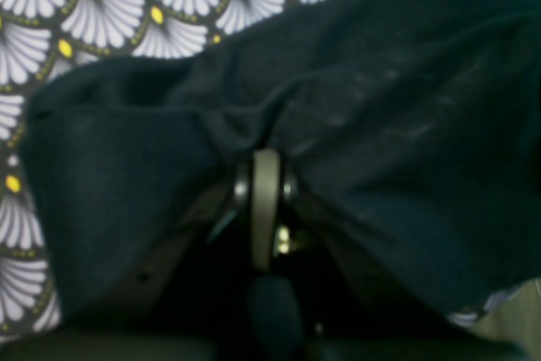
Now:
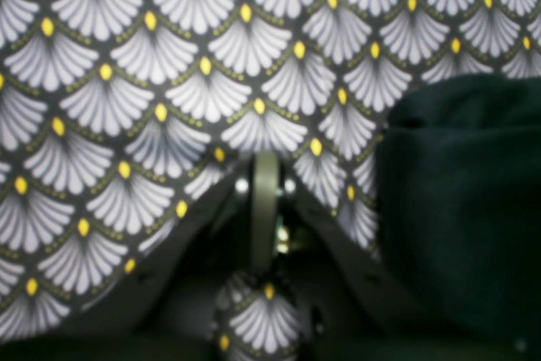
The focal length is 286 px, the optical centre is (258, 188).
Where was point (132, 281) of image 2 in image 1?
on the gripper
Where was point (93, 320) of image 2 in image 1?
on the gripper
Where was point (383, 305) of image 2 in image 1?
on the gripper
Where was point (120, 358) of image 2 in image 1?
on the gripper
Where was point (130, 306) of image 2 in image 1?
on the gripper
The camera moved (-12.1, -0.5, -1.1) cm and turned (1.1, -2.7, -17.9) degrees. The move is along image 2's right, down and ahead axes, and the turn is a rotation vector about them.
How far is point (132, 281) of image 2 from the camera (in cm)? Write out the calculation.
Match in image 1: it moves with the camera, so can't triangulate
Estimated depth: about 6.3 cm
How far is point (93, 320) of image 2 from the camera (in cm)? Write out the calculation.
Match in image 1: it moves with the camera, so can't triangulate
Estimated depth: about 5.3 cm
